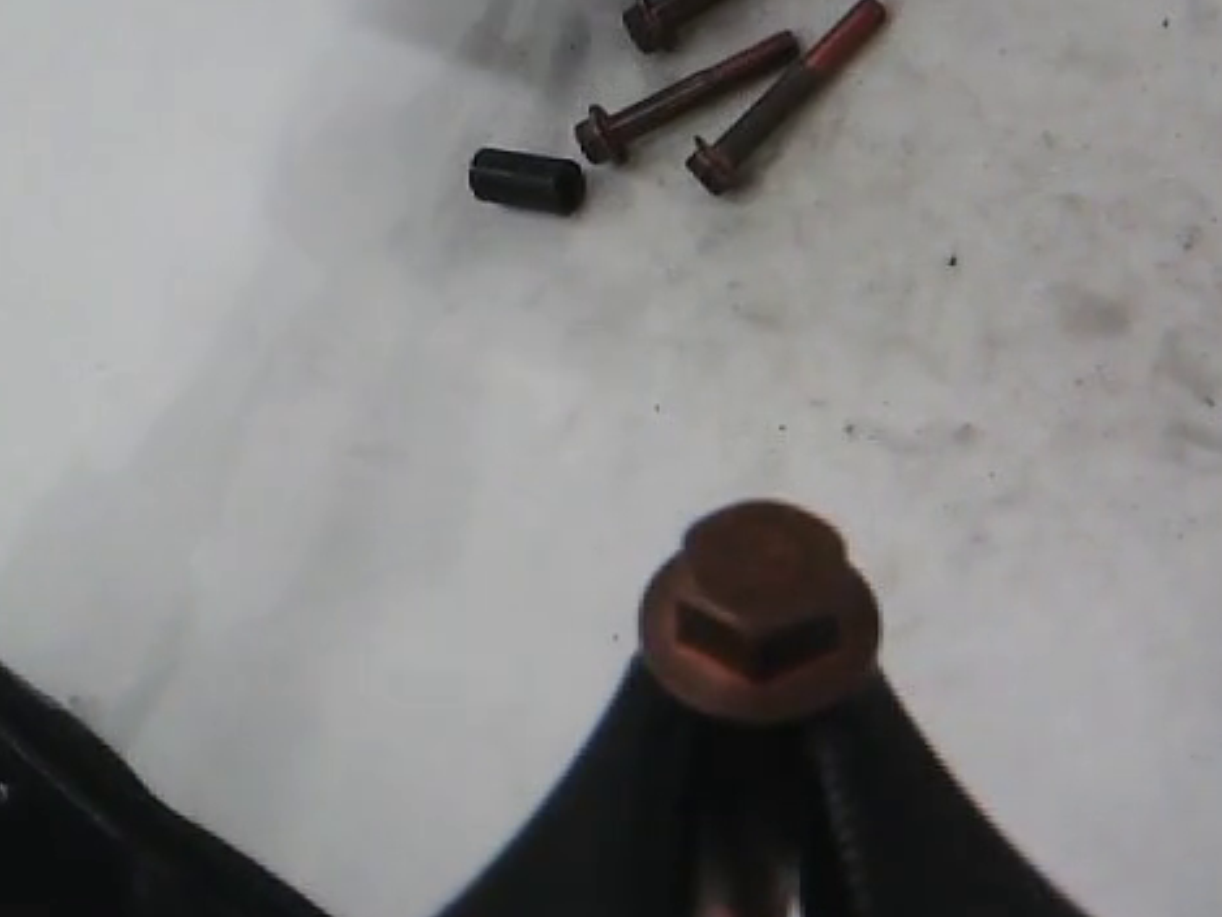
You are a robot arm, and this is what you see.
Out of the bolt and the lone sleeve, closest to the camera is the bolt.
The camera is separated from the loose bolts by 39.1 cm.
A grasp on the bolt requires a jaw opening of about 1.9 cm.
